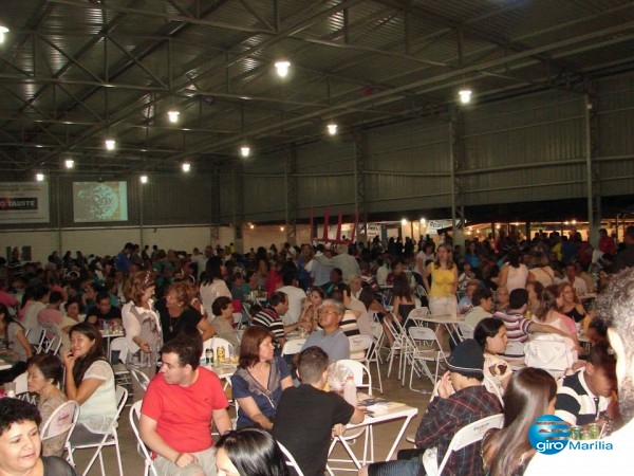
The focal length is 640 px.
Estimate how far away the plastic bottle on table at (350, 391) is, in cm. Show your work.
Edge pixels: (350, 376), (352, 405)
Real size ≈ 19.1 cm
Apparent size = √((352 − 350)² + (405 − 376)²) = 29 px
Distance = focal length × real size / apparent size = 640 × 19.1 / 29 = 421.5 cm
